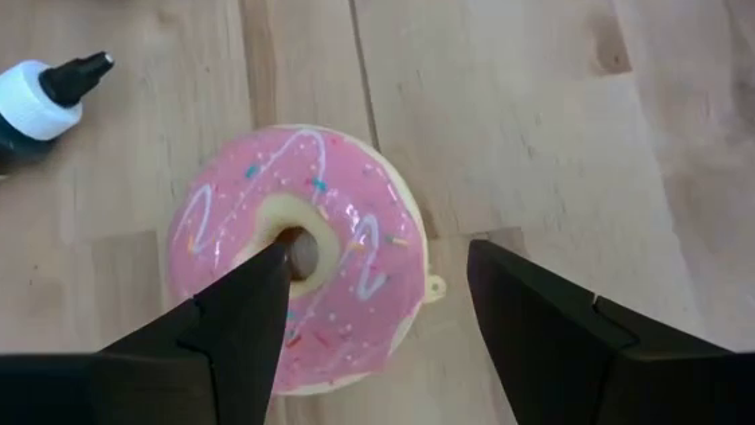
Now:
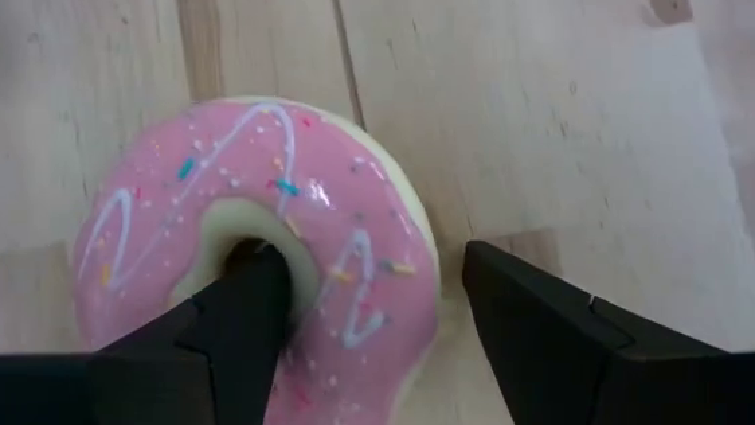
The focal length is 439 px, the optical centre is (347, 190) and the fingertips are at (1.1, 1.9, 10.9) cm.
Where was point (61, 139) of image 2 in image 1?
[157, 153]
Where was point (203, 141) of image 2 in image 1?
[263, 153]
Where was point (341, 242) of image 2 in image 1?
[356, 223]
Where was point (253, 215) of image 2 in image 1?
[294, 204]
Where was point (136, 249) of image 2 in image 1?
[213, 226]
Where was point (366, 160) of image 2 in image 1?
[373, 167]
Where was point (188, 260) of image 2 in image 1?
[247, 234]
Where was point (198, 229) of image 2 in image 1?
[255, 213]
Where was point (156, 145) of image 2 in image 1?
[231, 155]
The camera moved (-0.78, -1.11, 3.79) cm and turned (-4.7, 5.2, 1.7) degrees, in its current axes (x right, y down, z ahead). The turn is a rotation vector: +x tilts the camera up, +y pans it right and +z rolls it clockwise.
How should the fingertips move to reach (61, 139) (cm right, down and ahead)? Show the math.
In image 1: (157, 153)
Lens distortion: small
Corrected for the turn = (157, 153) rotated by (4.7, -5.2, -1.7) degrees = (104, 120)
Shift in x = 104 - 61 = 43 px
Pixels from centre = 104 - 347 = -243 px
Depth = (focal length * move right - pixels from centre * move ahead) / shift = (439 * (-0.78) - (-243) * 3.79) / 43 = (-342.42 - (-920.97)) / 43 = 578.55 / 43 = 13.5 cm
Right of the camera = (x - centre x) * depth / focal length = (61 - 347) * 13.5 / 439 = -8.8 cm
Down from the camera = (y - centre y) * depth / focal length = (139 - 190) * 13.5 / 439 = -1.6 cm
Offset = (right, down, depth) - fingertips = (-8.8, -1.6, 13.5) - (1.1, 1.9, 10.9) = (-9.9, -3.5, 2.6) cm
If I closed now, would that point be between the fingertips? no
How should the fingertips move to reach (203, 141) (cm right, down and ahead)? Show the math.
In image 1: (263, 153)
Lens distortion: small
Corrected for the turn = (263, 153) rotated by (4.7, -5.2, -1.7) degrees = (218, 118)
Shift in y = 118 - 141 = -23 px
Pixels from centre = 118 - 190 = -72 px
Depth = (focal length * move down - pixels from centre * move ahead) / shift = (439 * (-1.11) - (-72) * 3.79) / (-23) = (-487.29 - (-272.88)) / (-23) = -214.41 / (-23) = 9.3 cm
Right of the camera = (x - centre x) * depth / focal length = (203 - 347) * 9.3 / 439 = -3.1 cm
Down from the camera = (y - centre y) * depth / focal length = (141 - 190) * 9.3 / 439 = -1.0 cm
Offset = (right, down, depth) - fingertips = (-3.1, -1.0, 9.3) - (1.1, 1.9, 10.9) = (-4.2, -2.9, -1.6) cm
If I closed now, would that point be between the fingertips? no
